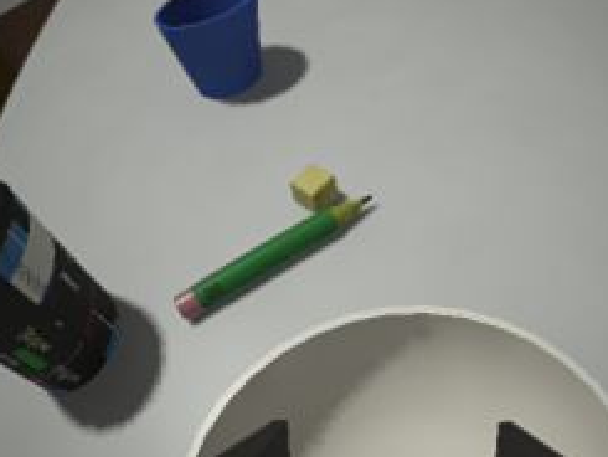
Camera-to-marker at (x=264, y=257) range? No need to be exact. 257 millimetres
How far is the block at (x=313, y=187) away from the spot at pixel (x=524, y=95)? No need to be exact. 182 millimetres
I need to know which of the block at (x=313, y=187) and the can at (x=13, y=289) is farther from the camera. the block
How far away does the cup at (x=217, y=43) sit from the point where this was shot? No need to be exact. 327 millimetres
Can you see whether the spot at pixel (x=311, y=343) or the spot at pixel (x=212, y=199) is farther from the camera? the spot at pixel (x=212, y=199)
